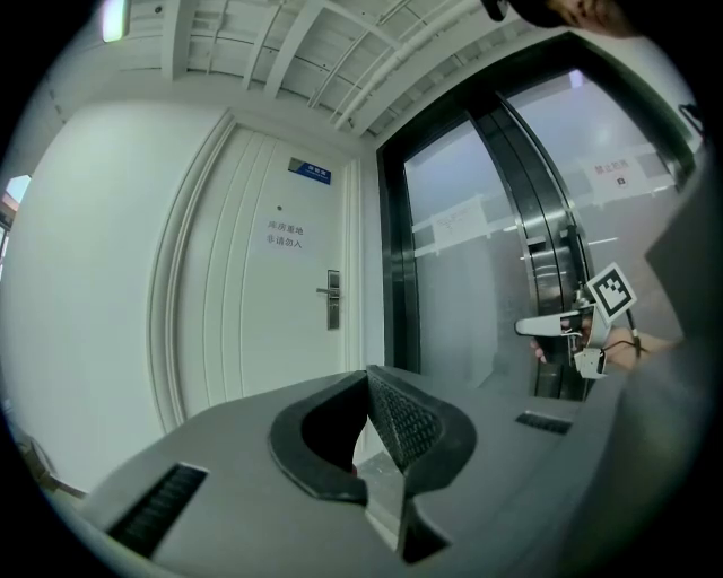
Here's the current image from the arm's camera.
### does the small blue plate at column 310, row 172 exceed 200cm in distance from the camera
No

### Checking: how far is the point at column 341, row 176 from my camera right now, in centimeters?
112.3cm

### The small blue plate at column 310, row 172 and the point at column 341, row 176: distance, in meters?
0.255m

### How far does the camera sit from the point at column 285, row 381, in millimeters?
715mm

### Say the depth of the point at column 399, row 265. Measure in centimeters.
118.9cm

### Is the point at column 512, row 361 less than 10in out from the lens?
No

